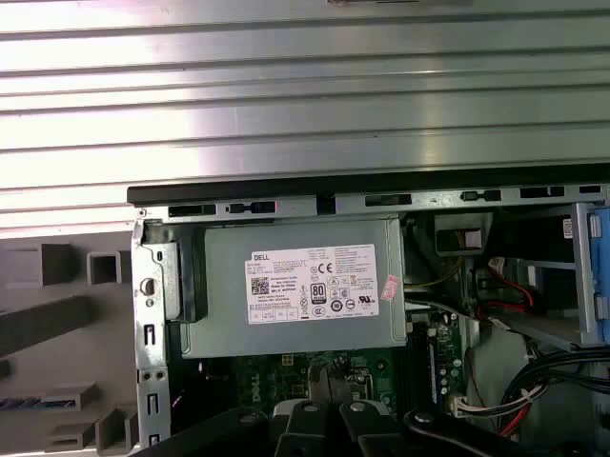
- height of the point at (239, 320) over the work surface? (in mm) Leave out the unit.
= 154
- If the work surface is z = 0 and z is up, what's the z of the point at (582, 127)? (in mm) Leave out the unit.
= 0
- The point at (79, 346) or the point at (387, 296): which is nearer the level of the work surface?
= point at (79, 346)
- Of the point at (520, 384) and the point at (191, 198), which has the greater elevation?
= point at (191, 198)
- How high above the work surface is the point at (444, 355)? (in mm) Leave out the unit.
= 20
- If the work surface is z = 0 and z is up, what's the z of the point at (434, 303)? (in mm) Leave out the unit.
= 17
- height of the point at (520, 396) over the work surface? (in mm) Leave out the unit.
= 60
